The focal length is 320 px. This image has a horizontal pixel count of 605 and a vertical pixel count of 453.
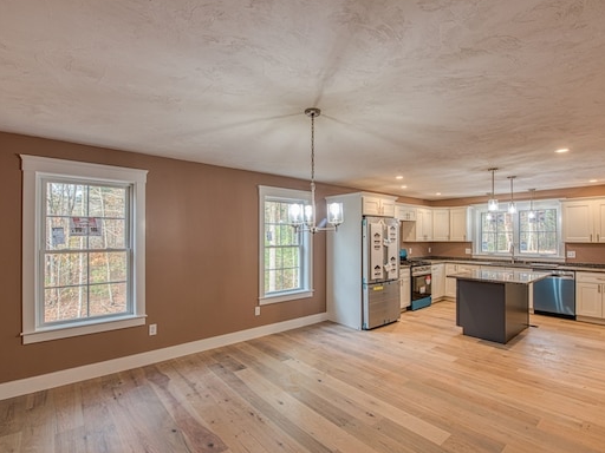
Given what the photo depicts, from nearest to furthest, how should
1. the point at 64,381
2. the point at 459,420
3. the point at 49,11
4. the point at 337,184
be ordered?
the point at 49,11, the point at 459,420, the point at 64,381, the point at 337,184

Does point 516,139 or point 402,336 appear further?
point 402,336

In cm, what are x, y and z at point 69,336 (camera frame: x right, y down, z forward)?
(-239, 113, 320)

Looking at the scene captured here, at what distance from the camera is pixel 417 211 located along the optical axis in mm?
7469

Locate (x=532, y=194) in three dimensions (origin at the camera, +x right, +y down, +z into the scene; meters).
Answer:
(4.74, -0.66, 6.63)

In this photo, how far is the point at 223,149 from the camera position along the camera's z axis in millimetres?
3568

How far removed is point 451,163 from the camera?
4201 millimetres

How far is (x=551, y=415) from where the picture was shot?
263 centimetres

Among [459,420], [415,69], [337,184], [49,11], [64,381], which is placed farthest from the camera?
[337,184]

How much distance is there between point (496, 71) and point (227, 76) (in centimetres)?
160

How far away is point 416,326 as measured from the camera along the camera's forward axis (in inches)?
208

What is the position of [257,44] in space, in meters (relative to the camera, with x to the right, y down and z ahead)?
(-0.23, -0.92, 1.63)

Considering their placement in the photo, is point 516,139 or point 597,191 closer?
point 516,139

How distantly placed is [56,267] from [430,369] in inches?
164

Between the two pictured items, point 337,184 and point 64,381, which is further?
point 337,184

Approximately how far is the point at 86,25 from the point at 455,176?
497 cm

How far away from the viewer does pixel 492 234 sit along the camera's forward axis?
724 cm

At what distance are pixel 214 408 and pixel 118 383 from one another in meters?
1.20

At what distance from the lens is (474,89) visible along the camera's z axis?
7.00 ft

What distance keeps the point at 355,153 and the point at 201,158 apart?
1.90 meters

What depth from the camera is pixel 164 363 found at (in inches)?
146

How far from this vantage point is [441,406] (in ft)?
9.13

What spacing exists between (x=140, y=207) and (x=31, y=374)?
1932 mm
